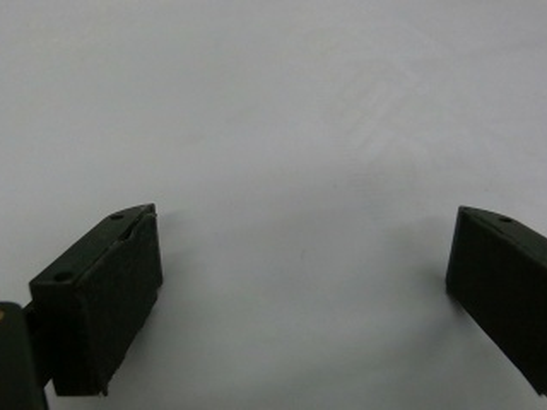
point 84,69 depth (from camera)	5.7 inches
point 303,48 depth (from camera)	5.9 inches
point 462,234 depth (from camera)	3.2 inches
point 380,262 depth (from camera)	4.2 inches
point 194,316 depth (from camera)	3.9 inches
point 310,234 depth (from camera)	4.4 inches
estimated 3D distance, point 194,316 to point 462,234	2.7 inches
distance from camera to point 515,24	6.3 inches
